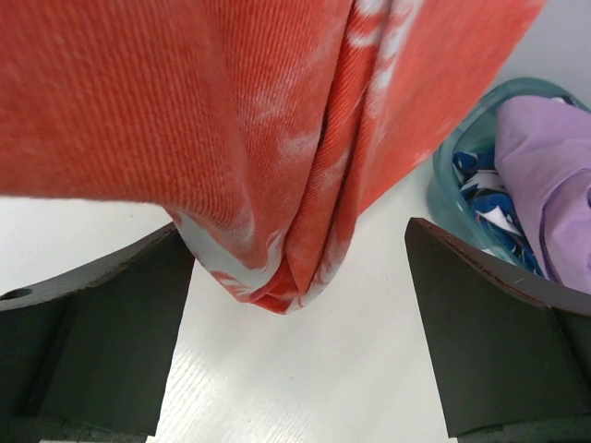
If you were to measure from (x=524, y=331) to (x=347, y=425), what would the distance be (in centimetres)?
23.8

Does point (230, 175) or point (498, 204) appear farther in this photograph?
point (498, 204)

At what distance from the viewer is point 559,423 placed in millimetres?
66

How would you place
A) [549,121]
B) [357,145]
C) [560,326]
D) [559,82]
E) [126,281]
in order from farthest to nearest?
[559,82], [549,121], [357,145], [126,281], [560,326]

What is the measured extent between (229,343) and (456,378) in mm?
202

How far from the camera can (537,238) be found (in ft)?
0.789

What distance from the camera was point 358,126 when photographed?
0.115 metres

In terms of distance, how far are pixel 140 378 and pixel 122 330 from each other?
0.071 ft

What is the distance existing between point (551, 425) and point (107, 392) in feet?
0.330

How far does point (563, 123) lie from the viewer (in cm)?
29.0

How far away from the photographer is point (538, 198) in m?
0.239

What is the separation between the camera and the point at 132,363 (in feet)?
0.339

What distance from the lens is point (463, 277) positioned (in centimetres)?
10.2

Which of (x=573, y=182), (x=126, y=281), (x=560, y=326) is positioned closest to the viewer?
(x=560, y=326)

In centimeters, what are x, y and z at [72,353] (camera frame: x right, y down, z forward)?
(-5.1, 2.8, 7.7)

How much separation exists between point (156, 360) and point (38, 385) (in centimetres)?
5.4

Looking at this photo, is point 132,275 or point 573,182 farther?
point 573,182

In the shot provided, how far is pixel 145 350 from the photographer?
11.1 cm

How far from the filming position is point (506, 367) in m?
0.081

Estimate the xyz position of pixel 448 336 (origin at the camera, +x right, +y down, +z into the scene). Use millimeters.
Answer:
(44, 34, 112)

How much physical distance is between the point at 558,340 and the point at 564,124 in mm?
295

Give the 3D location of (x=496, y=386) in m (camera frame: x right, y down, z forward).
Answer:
(0.045, 0.038, 0.085)

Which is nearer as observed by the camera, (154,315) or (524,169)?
(154,315)
